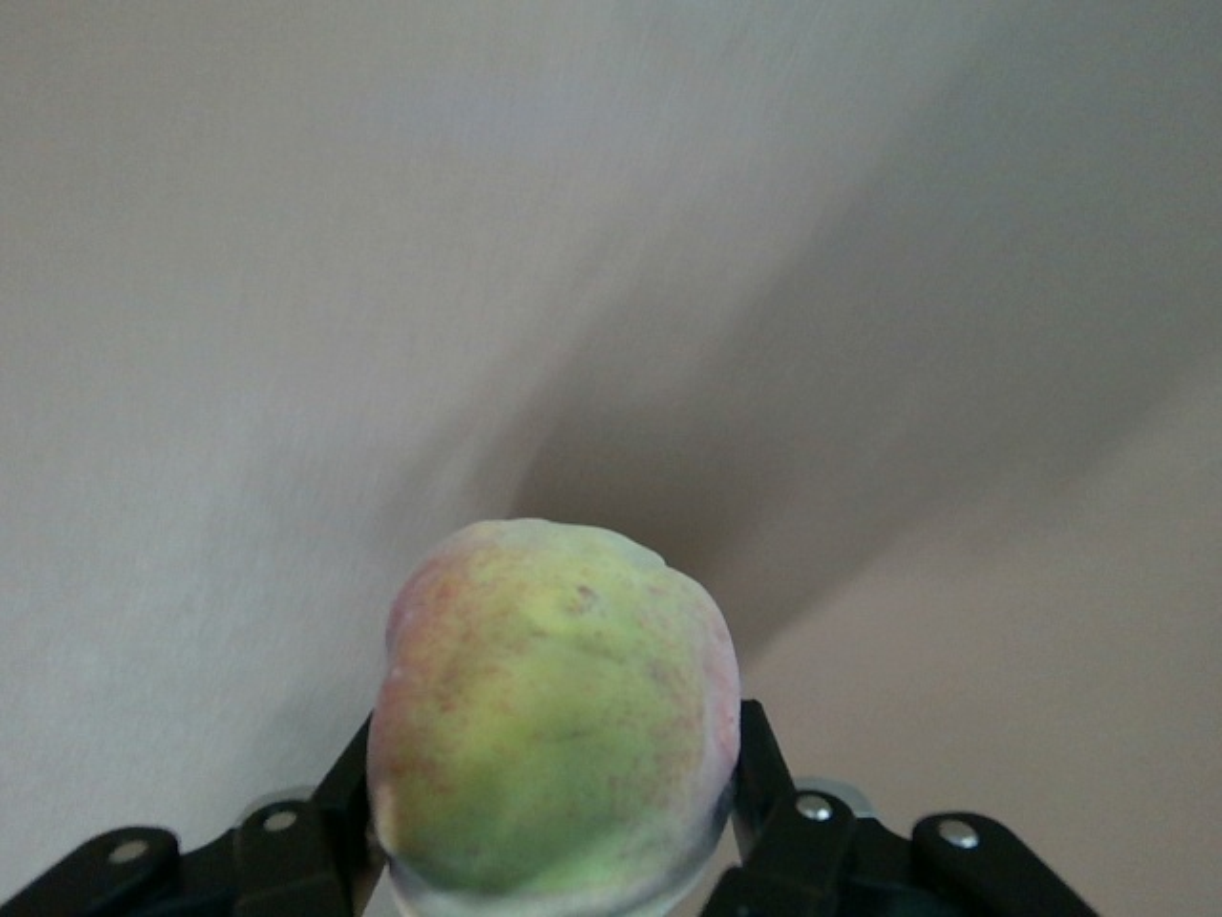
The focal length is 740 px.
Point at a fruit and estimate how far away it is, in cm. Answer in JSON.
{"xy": [554, 734], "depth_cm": 11.6}
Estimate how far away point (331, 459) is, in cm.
18.4
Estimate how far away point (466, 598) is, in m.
0.13
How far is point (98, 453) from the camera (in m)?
0.18
